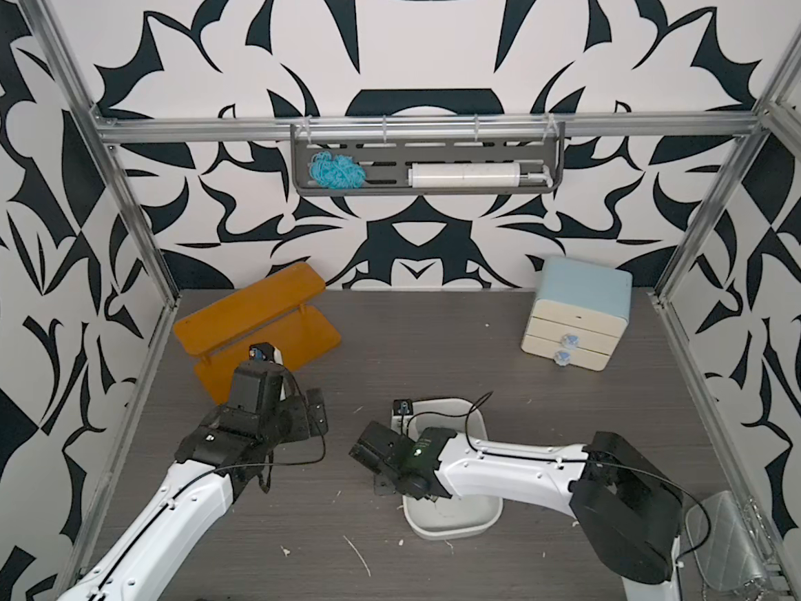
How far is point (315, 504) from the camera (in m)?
0.906
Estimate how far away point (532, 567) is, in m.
0.845
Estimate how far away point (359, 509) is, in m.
0.901
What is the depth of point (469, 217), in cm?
111.1
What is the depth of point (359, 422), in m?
1.015
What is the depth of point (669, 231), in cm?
113.5
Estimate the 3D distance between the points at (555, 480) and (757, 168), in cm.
85.6
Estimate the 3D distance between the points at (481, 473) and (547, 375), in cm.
56.5
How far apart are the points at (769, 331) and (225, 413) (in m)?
0.939
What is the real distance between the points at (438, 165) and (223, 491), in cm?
66.0
